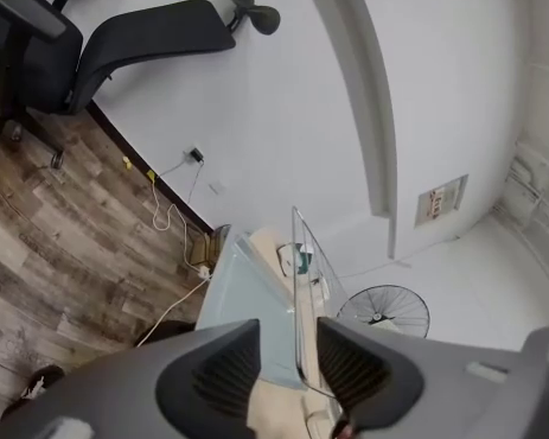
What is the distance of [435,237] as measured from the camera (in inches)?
59.00

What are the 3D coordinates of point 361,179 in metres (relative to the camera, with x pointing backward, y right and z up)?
(-1.183, 0.611, 0.291)

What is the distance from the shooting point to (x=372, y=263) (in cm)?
171.8

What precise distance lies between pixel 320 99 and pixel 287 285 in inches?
36.39

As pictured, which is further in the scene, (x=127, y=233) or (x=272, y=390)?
(x=127, y=233)

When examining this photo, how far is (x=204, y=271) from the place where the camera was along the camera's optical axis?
41.59 inches

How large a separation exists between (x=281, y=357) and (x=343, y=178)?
3.759 feet

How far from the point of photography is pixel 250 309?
0.901ft

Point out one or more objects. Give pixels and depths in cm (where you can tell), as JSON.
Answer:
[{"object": "baking tray", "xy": [244, 312], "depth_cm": 25.5}, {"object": "wire rack", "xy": [295, 278]}]

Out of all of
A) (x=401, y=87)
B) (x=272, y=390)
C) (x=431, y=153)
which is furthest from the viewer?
(x=431, y=153)

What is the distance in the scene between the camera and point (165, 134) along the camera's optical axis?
896mm

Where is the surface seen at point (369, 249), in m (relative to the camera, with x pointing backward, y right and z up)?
(-1.585, 0.923, -0.285)

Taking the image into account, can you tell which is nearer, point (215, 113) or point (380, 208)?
point (215, 113)

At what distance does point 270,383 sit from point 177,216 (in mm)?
1198

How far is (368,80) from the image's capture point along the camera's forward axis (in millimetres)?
763

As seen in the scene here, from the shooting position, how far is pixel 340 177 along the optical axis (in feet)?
3.818

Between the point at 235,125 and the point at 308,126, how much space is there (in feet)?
1.312

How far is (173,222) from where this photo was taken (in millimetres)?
1123
